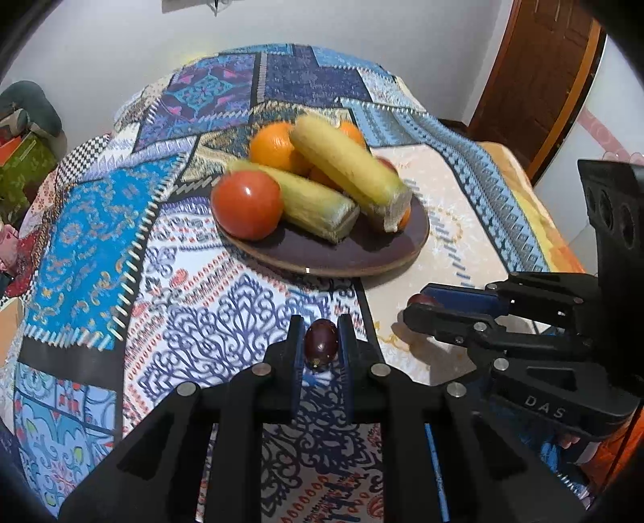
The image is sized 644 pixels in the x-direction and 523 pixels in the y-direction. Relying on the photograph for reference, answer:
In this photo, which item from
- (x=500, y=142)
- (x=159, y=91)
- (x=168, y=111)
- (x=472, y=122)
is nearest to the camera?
(x=168, y=111)

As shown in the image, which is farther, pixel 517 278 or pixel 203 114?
pixel 203 114

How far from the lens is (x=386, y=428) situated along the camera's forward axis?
5.8cm

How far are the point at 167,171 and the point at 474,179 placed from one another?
383 millimetres

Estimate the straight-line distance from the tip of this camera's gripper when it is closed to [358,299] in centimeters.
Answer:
4.4

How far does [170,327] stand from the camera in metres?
0.133

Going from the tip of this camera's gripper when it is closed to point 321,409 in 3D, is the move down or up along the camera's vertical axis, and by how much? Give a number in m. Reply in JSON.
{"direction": "down", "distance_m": 0.043}

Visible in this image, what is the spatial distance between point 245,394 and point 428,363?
126 millimetres

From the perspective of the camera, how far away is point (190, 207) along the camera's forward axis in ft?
0.655

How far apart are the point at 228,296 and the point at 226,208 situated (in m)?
0.058

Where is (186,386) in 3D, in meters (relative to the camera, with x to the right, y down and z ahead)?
(-0.045, 0.042, 0.065)

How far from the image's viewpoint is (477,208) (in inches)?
9.80

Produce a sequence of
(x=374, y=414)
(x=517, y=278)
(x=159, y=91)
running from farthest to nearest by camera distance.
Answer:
(x=159, y=91), (x=517, y=278), (x=374, y=414)

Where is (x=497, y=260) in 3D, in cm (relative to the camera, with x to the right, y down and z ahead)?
(18.2, 0.1, 21.1)

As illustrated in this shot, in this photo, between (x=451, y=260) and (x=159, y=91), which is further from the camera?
(x=159, y=91)

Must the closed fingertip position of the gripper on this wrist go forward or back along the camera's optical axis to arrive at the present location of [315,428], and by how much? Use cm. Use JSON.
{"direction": "back", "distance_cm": 2.8}

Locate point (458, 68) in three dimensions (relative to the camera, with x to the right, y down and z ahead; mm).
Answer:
(1062, -1494, 1279)

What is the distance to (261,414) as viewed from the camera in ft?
0.212

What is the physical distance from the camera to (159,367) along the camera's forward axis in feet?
0.375

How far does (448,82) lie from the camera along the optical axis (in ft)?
4.591

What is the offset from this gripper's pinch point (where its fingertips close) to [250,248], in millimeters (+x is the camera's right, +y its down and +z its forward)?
(-46, -42, 21)

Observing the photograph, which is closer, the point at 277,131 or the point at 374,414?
the point at 374,414

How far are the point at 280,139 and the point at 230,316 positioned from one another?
0.514 feet

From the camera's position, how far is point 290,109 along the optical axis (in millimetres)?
323

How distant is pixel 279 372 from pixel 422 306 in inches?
3.40

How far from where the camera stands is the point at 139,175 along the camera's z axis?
0.241m

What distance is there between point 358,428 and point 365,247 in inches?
5.07
